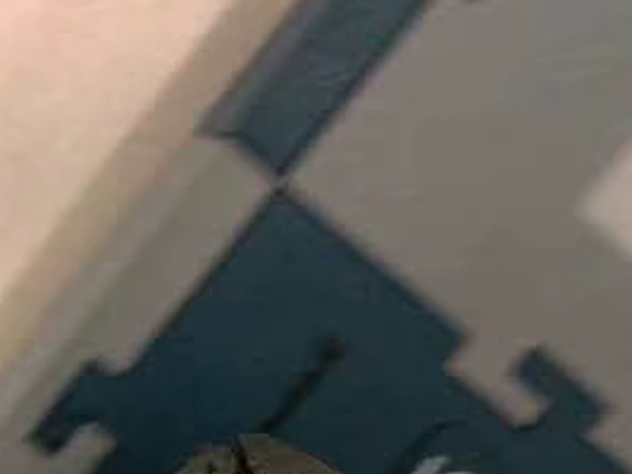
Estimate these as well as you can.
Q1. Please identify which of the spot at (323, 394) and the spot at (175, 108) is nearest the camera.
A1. the spot at (323, 394)

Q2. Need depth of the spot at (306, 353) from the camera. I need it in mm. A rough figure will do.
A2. 156 mm

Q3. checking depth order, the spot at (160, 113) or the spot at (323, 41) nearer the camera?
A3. the spot at (323, 41)

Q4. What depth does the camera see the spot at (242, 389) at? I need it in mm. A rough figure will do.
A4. 155 mm

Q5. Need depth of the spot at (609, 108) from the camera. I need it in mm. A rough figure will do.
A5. 161 mm

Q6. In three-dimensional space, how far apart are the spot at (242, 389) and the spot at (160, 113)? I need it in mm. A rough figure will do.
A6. 98 mm

